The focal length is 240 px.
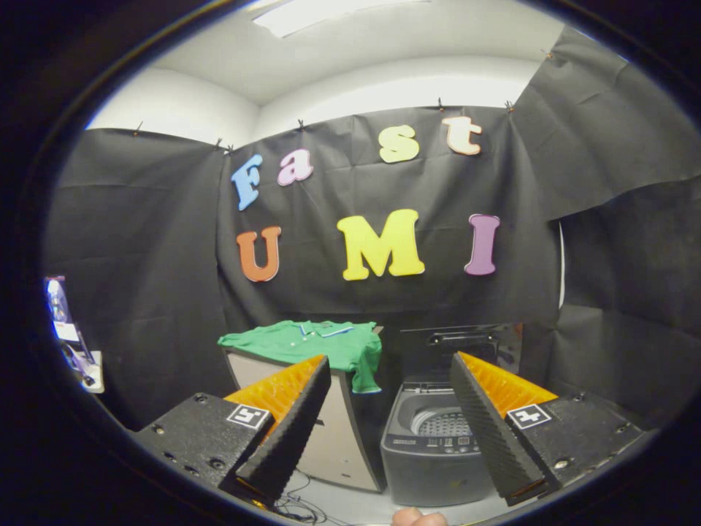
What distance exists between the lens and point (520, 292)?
79.4 centimetres

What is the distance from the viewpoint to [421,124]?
925 mm

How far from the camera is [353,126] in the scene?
3.458 feet

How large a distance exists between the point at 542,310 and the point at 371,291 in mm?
758

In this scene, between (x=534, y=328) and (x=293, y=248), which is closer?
(x=534, y=328)

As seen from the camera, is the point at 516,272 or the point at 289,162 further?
the point at 289,162

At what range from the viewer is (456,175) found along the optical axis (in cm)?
86.1

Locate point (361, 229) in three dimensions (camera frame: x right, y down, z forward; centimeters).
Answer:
(4.7, -16.9, 101.5)

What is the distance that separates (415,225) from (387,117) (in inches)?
27.54

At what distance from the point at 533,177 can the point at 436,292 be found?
2.408 ft

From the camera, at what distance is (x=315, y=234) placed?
3.615 ft

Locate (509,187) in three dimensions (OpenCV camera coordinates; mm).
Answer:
(672, -389, 801)

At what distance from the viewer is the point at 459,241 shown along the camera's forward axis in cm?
87.9

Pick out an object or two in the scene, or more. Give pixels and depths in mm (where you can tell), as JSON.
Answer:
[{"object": "pale cabinet", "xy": [338, 431]}, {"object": "perforated drum", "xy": [443, 422]}, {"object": "green shirt", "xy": [319, 343], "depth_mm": 552}]

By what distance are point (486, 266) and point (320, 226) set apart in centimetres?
76.6

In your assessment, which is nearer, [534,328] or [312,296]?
[534,328]

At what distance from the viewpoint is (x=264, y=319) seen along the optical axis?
4.003 ft

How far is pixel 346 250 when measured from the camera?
3.430ft
